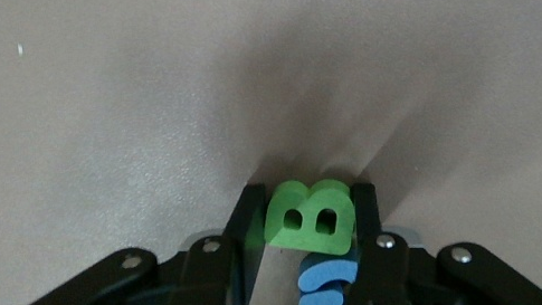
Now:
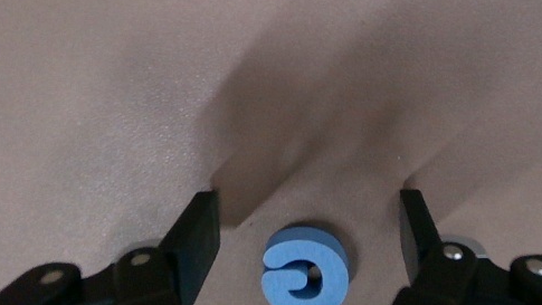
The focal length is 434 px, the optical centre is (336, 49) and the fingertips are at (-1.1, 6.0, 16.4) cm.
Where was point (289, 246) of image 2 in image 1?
[322, 268]
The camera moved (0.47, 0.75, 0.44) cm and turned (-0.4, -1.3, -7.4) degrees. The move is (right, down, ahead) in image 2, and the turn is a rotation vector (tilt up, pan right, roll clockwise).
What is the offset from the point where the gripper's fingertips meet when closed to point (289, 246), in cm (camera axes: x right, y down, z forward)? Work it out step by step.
Match in image 1: (322, 268)
Lens distortion: small
Without the rotation = (322, 268) rotated by (0.4, 1.3, 7.4) degrees = (304, 261)
Disparity in x = 304 - 289 = 15 px
Pixels from centre = 304 - 336 = -32 px
Depth = (focal length * move right - pixels from centre * move ahead) / disparity = (434 * 0.47 - (-32) * 0.44) / 15 = (203.98 - (-14.08)) / 15 = 218.06 / 15 = 14.5 cm
Right of the camera = (x - centre x) * depth / focal length = (289 - 336) * 14.5 / 434 = -1.6 cm
Down from the camera = (y - centre y) * depth / focal length = (246 - 49) * 14.5 / 434 = 6.6 cm
From the fingertips = (right, down, depth) - fingertips = (-1.6, 6.6, 14.5) - (-1.1, 6.0, 16.4) = (-0.5, 0.6, -1.9) cm
Would closing now pinch that exact spot? yes
